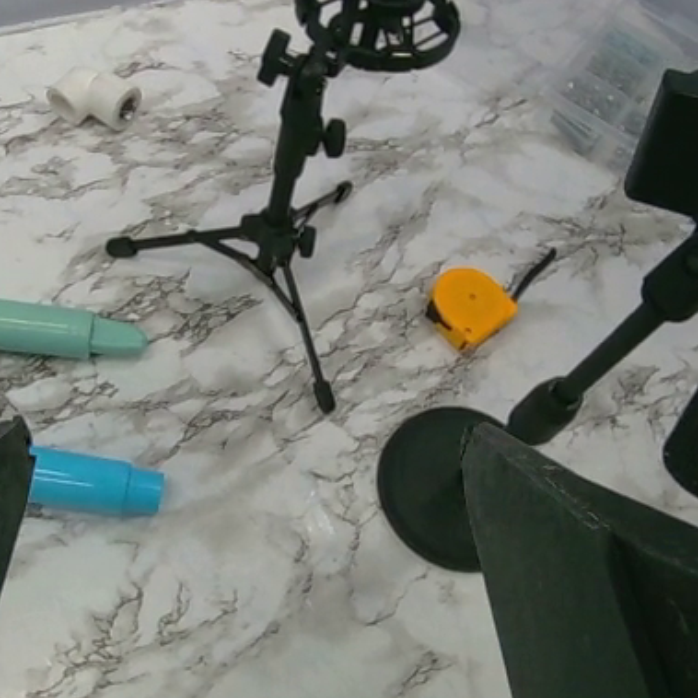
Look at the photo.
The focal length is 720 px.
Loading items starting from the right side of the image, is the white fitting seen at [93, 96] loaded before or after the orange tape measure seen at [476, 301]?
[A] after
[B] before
[A]
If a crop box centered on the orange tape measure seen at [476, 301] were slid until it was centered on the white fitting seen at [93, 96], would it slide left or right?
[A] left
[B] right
[A]
